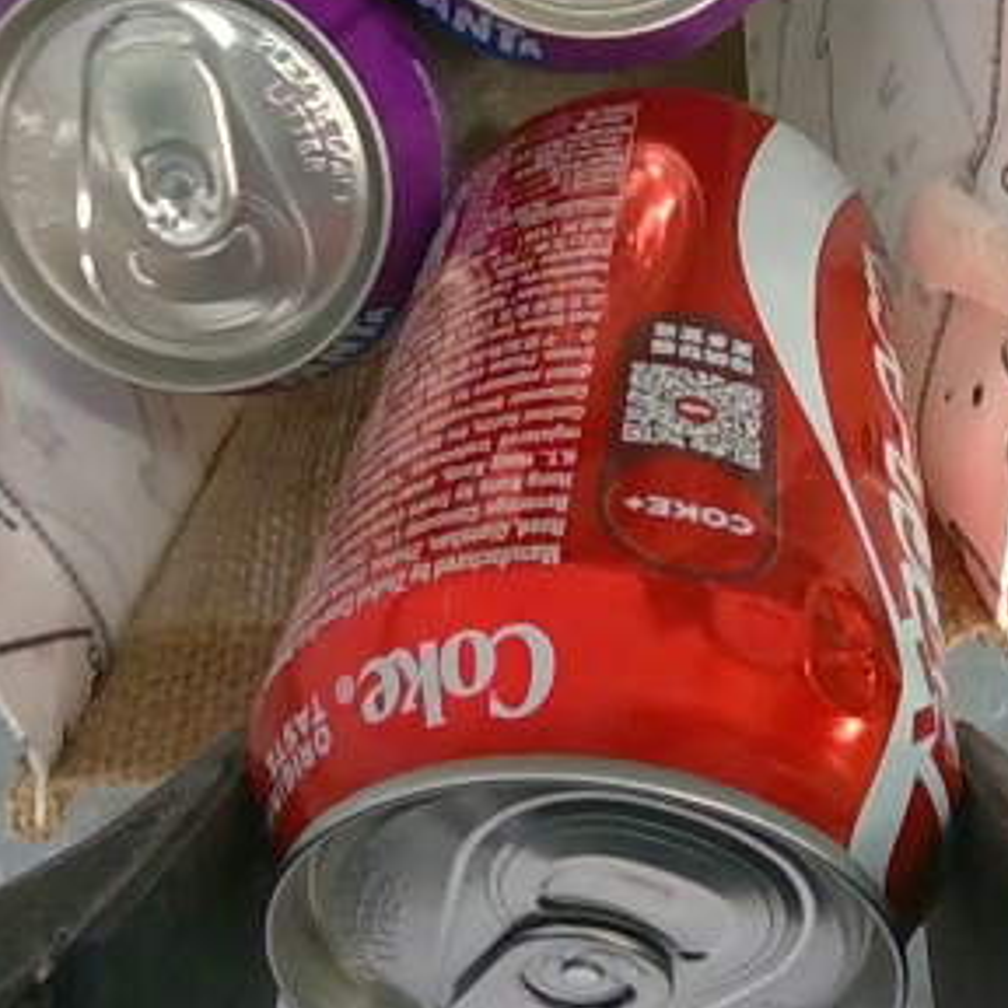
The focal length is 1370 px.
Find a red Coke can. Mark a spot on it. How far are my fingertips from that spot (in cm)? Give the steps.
Where the fingertips would meet: at (608, 738), depth ≈ 14.9 cm
Red Coke can: at (610, 565), depth ≈ 10.4 cm
Ahead = object depth - fingertip depth = 10.4 - 14.9 = -4.5 cm
Right of the fingertips ≈ 0.1 cm
Down from the fingertips ≈ -1.9 cm
Straight-line distance = sqrt(ahead^2 + right^2 + down^2) = sqrt((-4.5)^2 + 0.1^2 + (-1.9)^2) = 4.9 cm
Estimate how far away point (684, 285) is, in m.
0.130
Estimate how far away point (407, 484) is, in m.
0.118
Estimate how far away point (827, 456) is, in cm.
12.2
